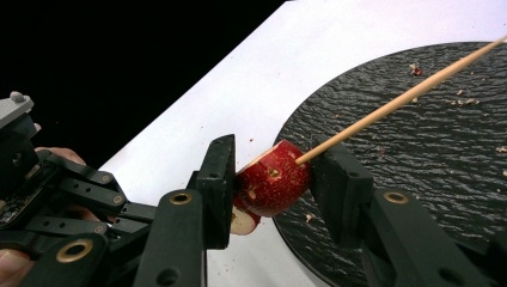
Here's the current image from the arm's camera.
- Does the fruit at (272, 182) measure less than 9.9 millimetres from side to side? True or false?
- false
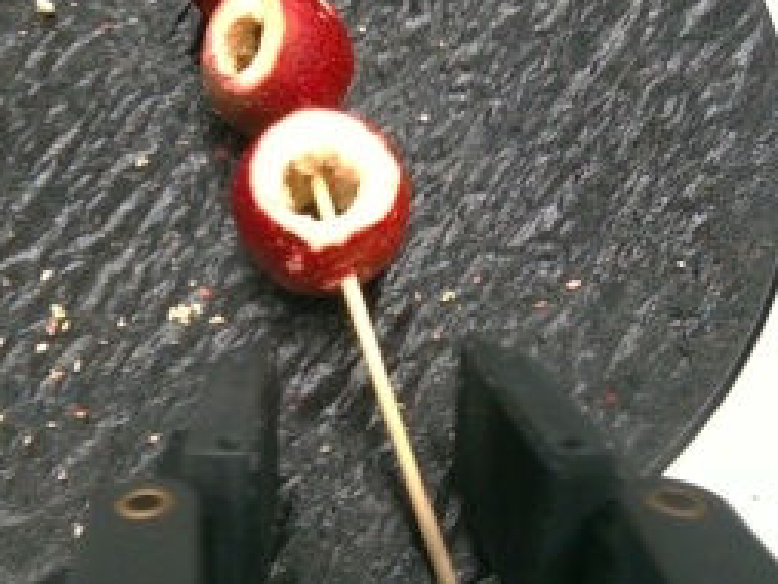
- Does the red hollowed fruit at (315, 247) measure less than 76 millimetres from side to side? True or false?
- true
